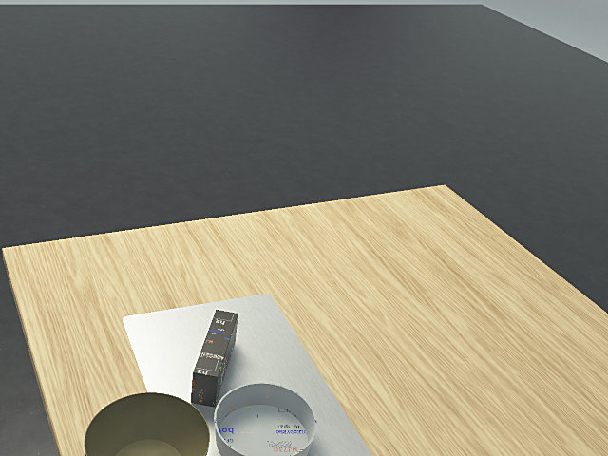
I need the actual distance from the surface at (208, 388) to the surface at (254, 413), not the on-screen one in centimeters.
7.8
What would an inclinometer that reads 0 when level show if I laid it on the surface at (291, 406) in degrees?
82
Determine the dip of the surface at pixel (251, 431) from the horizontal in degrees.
0
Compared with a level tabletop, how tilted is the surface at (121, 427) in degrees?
51
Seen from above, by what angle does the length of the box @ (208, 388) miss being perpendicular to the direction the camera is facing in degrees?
83
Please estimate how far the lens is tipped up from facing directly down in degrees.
59
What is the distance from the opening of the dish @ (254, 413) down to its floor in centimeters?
3.8
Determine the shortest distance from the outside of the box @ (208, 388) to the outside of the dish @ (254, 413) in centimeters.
1.8
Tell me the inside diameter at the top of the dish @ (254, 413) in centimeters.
13.7
